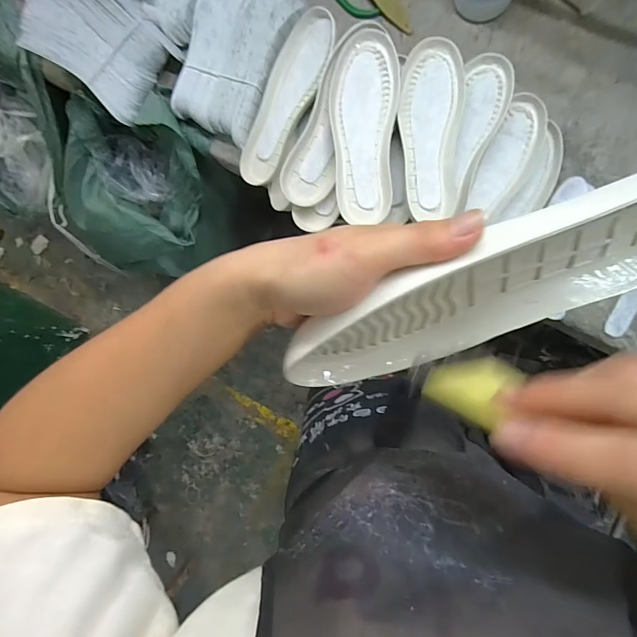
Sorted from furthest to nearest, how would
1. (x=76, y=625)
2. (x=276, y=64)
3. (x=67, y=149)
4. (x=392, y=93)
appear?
(x=67, y=149)
(x=276, y=64)
(x=392, y=93)
(x=76, y=625)

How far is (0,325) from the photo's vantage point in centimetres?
116.7

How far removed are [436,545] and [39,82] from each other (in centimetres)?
97.0

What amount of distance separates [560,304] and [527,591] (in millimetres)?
162

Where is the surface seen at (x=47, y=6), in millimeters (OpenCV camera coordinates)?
(-430, -495, 603)

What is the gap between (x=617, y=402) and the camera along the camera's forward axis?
0.155 metres

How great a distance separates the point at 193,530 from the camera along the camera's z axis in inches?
56.27

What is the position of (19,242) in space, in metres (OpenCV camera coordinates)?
(-1.179, -0.301, 1.495)

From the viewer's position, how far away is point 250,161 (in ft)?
2.109

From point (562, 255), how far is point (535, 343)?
1.725 feet

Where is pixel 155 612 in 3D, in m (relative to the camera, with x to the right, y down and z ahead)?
(-0.089, 0.160, 0.207)

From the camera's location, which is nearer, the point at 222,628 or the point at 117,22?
the point at 222,628

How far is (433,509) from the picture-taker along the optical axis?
27.6 centimetres

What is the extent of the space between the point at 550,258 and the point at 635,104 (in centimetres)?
56.7

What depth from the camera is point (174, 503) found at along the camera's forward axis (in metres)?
1.444

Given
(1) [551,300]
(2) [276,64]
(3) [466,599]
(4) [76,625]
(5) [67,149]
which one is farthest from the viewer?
(5) [67,149]

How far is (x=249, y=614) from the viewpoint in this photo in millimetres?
204

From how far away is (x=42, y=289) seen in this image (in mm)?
1507

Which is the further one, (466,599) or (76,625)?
(466,599)

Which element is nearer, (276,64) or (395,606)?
(395,606)

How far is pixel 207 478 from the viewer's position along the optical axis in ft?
4.694

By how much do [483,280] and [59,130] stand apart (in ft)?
3.001

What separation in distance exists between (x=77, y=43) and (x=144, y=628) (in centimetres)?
79.8
